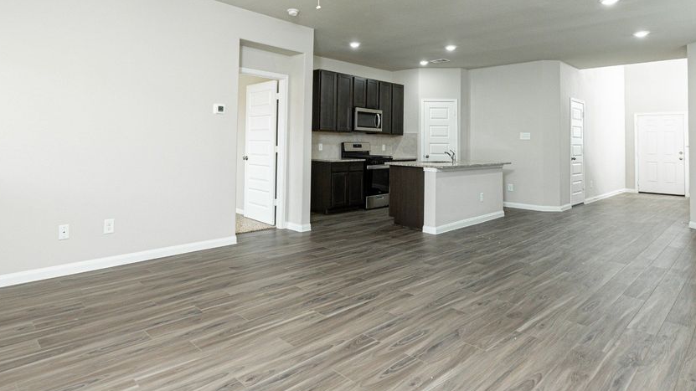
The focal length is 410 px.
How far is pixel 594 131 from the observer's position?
9192mm

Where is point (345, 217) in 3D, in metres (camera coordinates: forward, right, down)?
(6.65, -0.06, 0.34)

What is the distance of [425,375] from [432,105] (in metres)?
6.81

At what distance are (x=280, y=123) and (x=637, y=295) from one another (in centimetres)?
413

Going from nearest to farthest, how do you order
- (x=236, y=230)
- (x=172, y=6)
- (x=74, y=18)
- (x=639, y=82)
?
(x=74, y=18) < (x=172, y=6) < (x=236, y=230) < (x=639, y=82)

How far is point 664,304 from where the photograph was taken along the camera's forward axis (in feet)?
10.5

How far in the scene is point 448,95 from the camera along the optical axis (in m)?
8.19

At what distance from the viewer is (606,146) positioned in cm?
997

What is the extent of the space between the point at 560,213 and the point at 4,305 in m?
7.77

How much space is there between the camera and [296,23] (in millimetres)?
5070

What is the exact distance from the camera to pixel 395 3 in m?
4.42

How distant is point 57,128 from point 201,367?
2564 millimetres

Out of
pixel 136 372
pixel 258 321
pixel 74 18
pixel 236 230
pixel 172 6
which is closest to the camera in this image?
pixel 136 372

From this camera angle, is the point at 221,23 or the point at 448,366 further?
the point at 221,23

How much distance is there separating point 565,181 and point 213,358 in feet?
24.4

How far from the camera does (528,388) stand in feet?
6.71

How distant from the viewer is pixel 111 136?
3616 millimetres

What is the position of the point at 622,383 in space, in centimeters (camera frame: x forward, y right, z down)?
(212, 131, 90)

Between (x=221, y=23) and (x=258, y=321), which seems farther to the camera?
(x=221, y=23)

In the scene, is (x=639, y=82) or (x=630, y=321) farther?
(x=639, y=82)

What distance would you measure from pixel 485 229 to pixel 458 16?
9.27 feet

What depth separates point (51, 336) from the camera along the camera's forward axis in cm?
233

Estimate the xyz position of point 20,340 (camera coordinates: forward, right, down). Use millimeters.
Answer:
(2275, -1917, 848)
